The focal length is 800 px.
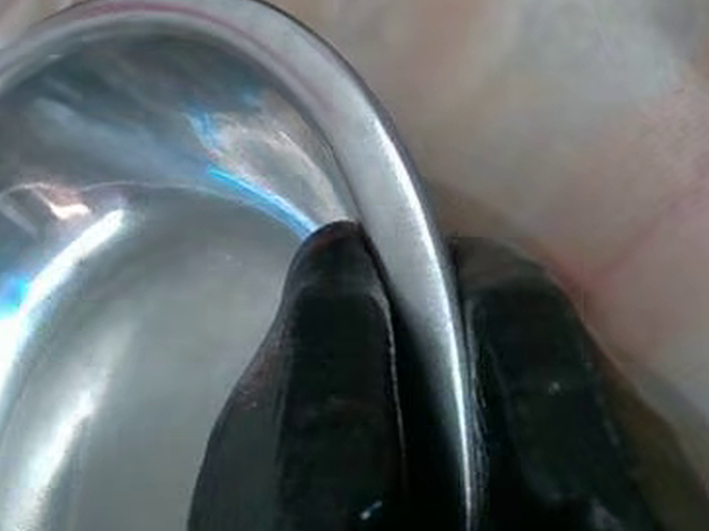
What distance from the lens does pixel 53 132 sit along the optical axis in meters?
0.160

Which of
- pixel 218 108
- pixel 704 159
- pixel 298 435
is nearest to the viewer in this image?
pixel 298 435

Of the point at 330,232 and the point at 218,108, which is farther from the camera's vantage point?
the point at 218,108

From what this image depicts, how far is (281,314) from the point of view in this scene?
0.254 ft

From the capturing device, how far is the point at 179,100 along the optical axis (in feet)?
0.467

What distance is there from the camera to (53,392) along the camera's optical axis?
0.172 meters

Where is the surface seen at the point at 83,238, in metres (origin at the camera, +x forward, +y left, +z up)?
(0.172, 0.060, 0.006)

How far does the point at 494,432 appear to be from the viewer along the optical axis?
0.065m

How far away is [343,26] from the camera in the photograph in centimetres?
16.4

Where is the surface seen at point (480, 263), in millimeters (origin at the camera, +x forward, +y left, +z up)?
(86, -14, 0)

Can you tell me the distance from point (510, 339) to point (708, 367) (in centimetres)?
4.9

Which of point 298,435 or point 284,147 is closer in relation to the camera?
point 298,435

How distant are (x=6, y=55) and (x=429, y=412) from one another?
123mm

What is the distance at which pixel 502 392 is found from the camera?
0.215 ft

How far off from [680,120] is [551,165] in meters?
0.020

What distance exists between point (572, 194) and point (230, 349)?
0.216ft

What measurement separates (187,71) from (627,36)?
7.5 centimetres

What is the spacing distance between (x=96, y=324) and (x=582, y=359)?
124mm

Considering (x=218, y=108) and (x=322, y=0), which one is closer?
(x=218, y=108)

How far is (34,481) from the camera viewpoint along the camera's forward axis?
0.169 m

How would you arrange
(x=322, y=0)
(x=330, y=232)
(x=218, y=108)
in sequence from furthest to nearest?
(x=322, y=0)
(x=218, y=108)
(x=330, y=232)

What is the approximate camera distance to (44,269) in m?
0.176

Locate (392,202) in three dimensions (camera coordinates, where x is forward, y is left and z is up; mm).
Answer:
(89, -4, 7)
